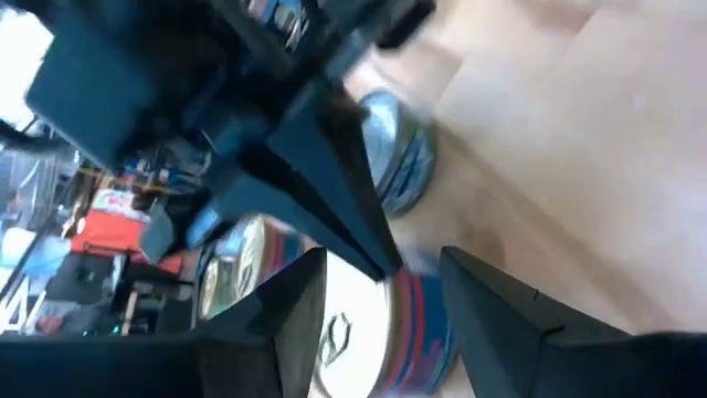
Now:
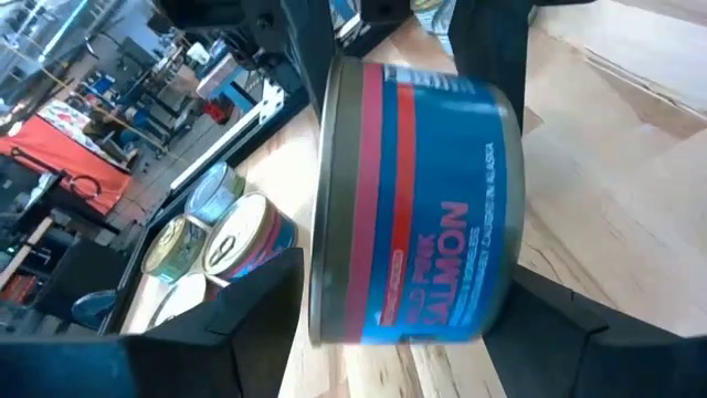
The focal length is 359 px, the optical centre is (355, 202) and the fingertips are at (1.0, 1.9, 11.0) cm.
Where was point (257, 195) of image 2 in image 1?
[257, 221]
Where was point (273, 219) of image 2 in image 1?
[275, 236]
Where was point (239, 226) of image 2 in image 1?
[252, 252]
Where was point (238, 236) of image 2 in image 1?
[253, 261]
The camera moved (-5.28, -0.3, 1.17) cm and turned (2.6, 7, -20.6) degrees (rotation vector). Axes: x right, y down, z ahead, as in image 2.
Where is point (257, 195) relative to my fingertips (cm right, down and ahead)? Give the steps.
In image 1: (257, 221)
Lens distortion: small
Corrected for the turn = (257, 221) rotated by (-2.6, -7, 20.6) degrees = (205, 193)
Parallax in x = 205 - 257 = -52 px
Pixels from centre = 205 - 355 = -150 px
Depth = (focal length * move right - pixels from centre * move ahead) / parallax = (359 * (-5.28) - (-150) * 1.17) / (-52) = (-1895.52 - (-175.5)) / (-52) = -1720.02 / (-52) = 33.1 cm
Right of the camera = (x - centre x) * depth / focal length = (257 - 355) * 33.1 / 359 = -9.0 cm
Down from the camera = (y - centre y) * depth / focal length = (195 - 202) * 33.1 / 359 = -0.6 cm
From the fingertips = (right, down, depth) - fingertips = (-9.0, -0.6, 33.1) - (1.0, 1.9, 11.0) = (-10.0, -2.5, 22.1) cm
If I closed now, would that point be between the fingertips? no
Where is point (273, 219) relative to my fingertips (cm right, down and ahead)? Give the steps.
In image 1: (275, 236)
Lens distortion: small
Corrected for the turn = (275, 236) rotated by (-2.6, -7, 20.6) degrees = (218, 214)
Parallax in x = 218 - 273 = -55 px
Pixels from centre = 218 - 355 = -137 px
Depth = (focal length * move right - pixels from centre * move ahead) / parallax = (359 * (-5.28) - (-137) * 1.17) / (-55) = (-1895.52 - (-160.29)) / (-55) = -1735.23 / (-55) = 31.5 cm
Right of the camera = (x - centre x) * depth / focal length = (273 - 355) * 31.5 / 359 = -7.2 cm
Down from the camera = (y - centre y) * depth / focal length = (219 - 202) * 31.5 / 359 = 1.5 cm
From the fingertips = (right, down, depth) - fingertips = (-7.2, 1.5, 31.5) - (1.0, 1.9, 11.0) = (-8.2, -0.4, 20.5) cm
If I closed now, would that point be between the fingertips? no
